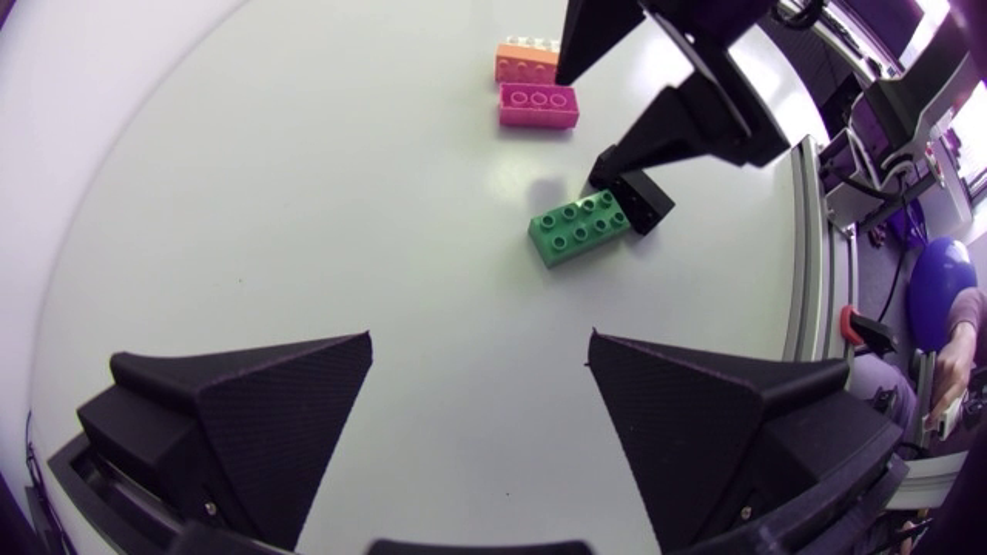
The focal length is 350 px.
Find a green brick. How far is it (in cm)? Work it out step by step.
Location: (574, 228)
Edges: (568, 204), (588, 251)
Apparent size = √((588 − 568)² + (251 − 204)²) = 51 px
Physical size ≈ 3.3 cm
Distance = focal length × physical size ÷ apparent size = 350 × 3.3 ÷ 51 = 22.6 cm
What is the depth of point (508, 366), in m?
0.21
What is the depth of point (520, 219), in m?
0.25
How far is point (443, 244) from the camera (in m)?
0.24
